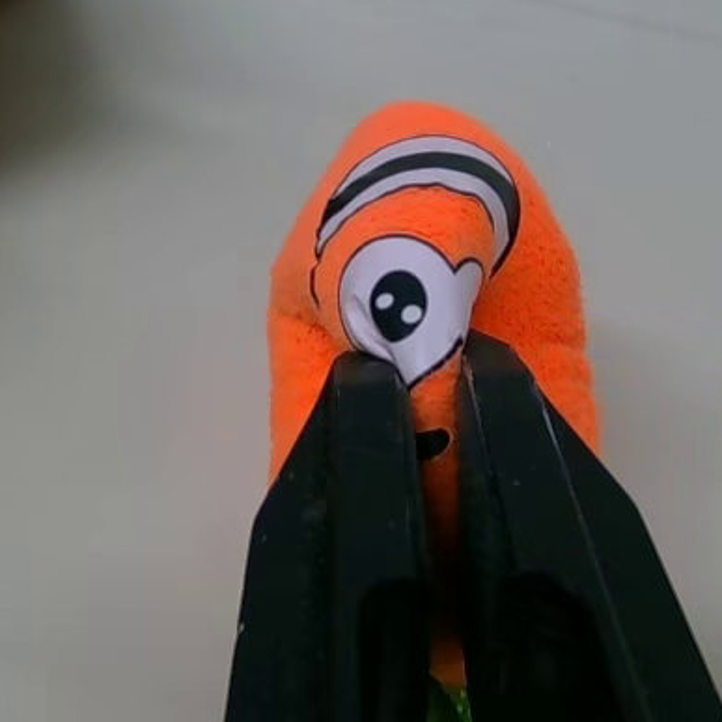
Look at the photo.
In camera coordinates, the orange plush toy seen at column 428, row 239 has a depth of 4 inches.
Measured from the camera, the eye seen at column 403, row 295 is 3 inches away.
